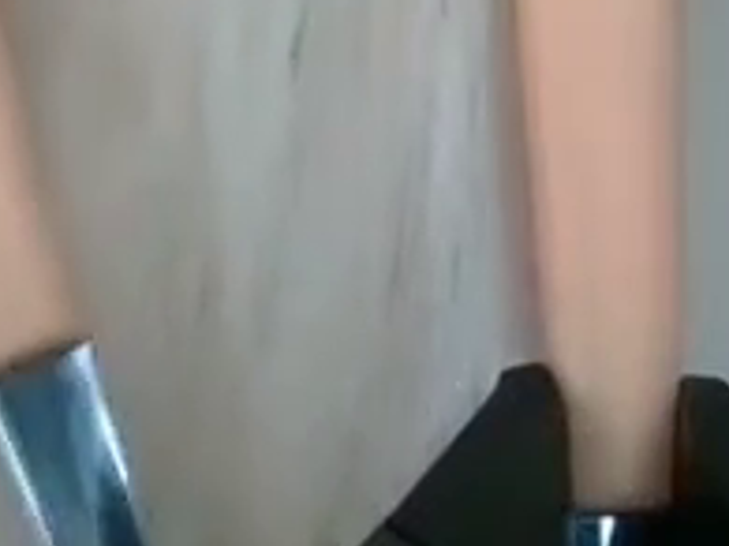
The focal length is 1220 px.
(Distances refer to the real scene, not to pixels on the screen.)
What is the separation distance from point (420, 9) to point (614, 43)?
0.065 feet

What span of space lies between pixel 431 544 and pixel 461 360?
0.038m

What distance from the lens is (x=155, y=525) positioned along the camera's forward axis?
0.344 ft

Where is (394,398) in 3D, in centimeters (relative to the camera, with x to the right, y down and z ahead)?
(0.3, 1.1, 10.8)

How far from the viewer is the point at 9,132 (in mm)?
117

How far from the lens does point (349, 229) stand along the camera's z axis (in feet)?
0.369

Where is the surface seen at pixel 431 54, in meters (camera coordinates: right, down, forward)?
(0.007, -0.021, 0.118)

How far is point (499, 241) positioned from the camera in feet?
0.370

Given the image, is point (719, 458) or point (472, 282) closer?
point (719, 458)

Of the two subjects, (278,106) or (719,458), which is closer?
(719,458)

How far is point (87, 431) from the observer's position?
11.0 centimetres

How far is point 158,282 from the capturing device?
11.0 cm

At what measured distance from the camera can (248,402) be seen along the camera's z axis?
10.8 cm

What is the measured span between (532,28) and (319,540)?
2.01 inches

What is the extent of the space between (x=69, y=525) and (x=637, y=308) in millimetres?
52

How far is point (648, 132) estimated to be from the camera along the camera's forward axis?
0.111m

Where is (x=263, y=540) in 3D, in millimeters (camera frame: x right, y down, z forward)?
(-8, 22, 104)

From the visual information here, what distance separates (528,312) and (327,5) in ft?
0.118

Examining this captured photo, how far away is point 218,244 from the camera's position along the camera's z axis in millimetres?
111

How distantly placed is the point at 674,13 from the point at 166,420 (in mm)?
61
